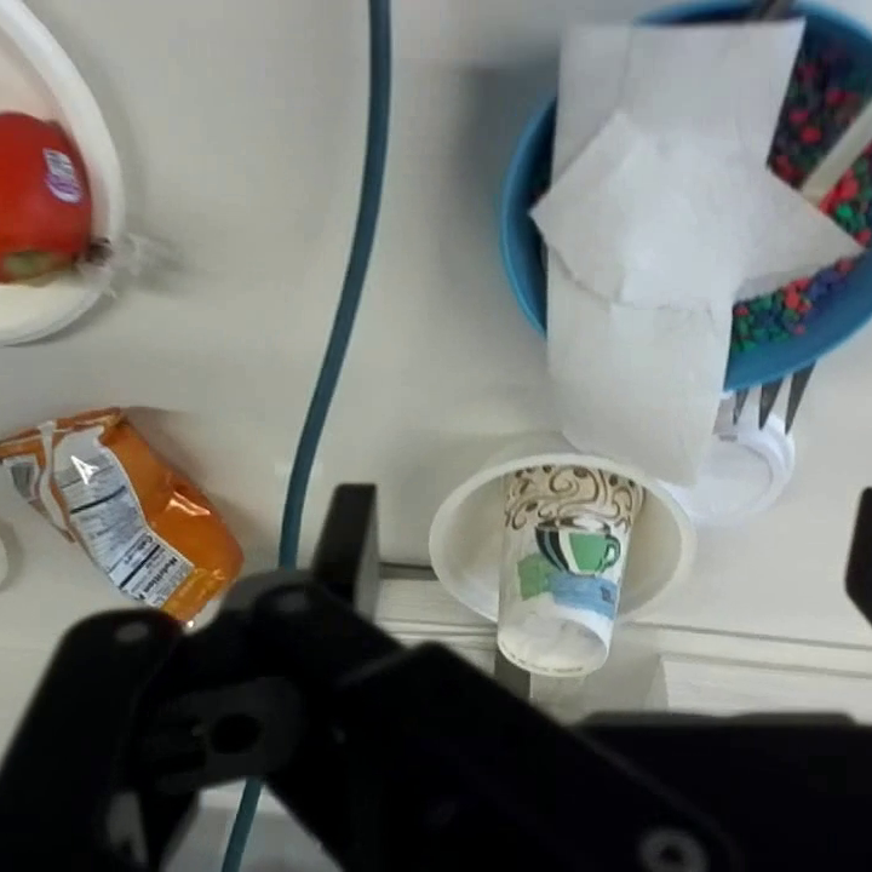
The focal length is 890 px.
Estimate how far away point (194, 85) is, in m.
0.420
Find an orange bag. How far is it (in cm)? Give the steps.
Pixel: (114, 498)
Edges: (81, 545), (163, 461)
Span in the image = √((163 - 81)² + (545 - 461)²) = 117 px
Physical span ≈ 6.9 cm
Distance = focal length · physical span / span in the image = 890 · 6.9 / 117 = 52.5 cm
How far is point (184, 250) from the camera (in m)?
0.481
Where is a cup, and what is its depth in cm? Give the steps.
Pixel: (571, 504)
Edges: (564, 676), (575, 463)
Span in the image = √((575 - 564)² + (676 - 463)²) = 213 px
Physical span ≈ 12.2 cm
Distance = focal length · physical span / span in the image = 890 · 12.2 / 213 = 51.0 cm
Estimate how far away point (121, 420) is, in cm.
53.2
